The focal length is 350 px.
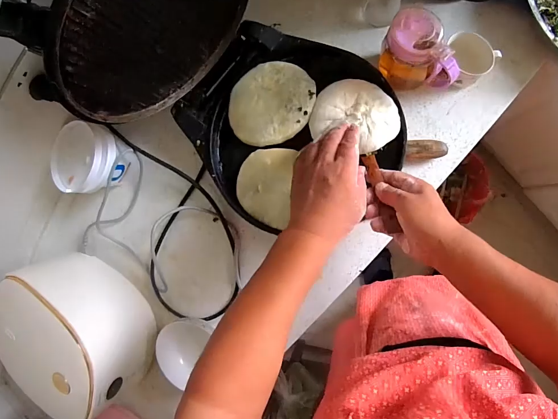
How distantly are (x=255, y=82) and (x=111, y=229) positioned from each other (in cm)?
39.1

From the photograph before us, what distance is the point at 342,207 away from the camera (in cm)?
38.4

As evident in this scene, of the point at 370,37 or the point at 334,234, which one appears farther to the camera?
the point at 370,37

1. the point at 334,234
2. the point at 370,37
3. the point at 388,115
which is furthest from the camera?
the point at 370,37

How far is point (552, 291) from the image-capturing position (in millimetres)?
278

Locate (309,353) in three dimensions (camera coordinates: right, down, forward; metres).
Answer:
(0.114, 0.588, 1.358)

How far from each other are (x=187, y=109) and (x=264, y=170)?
168mm

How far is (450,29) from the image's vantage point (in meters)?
0.54

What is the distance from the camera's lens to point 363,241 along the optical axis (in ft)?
1.83

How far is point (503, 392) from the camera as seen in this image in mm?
259

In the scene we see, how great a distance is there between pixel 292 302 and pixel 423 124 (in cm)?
37.1

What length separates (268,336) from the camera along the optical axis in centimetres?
34.1

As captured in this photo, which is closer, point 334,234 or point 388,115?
point 334,234

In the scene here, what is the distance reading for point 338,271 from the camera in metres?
0.56

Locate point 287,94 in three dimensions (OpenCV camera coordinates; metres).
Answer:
(0.009, -0.174, 0.515)

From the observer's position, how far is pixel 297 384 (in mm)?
1131

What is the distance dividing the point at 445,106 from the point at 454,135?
54 millimetres

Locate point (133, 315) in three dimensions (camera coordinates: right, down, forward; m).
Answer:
(-0.272, 0.185, 0.588)

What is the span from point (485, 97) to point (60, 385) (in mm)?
863

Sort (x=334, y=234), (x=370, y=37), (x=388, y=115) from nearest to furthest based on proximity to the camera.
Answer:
(x=334, y=234) → (x=388, y=115) → (x=370, y=37)

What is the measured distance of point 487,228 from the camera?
1.37 m

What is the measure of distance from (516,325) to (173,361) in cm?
54.7
